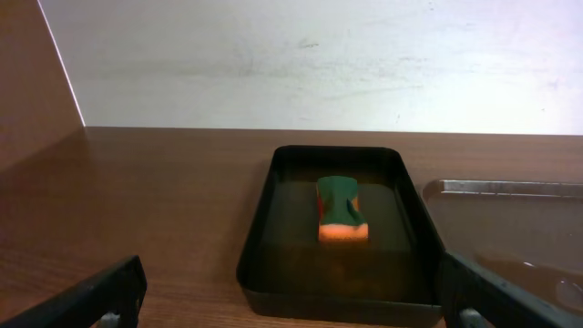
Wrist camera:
how much the gripper must go left-right, up-down and front-back for touching the tray at (x=361, y=283)?
A) left 3 inches; down 6 inches; forward 5 inches B) right 3 inches; up 6 inches; forward 5 inches C) right 3 inches; down 6 inches; forward 5 inches D) left 3 inches; up 6 inches; forward 5 inches
Answer: C) right 3 inches; down 6 inches; forward 5 inches
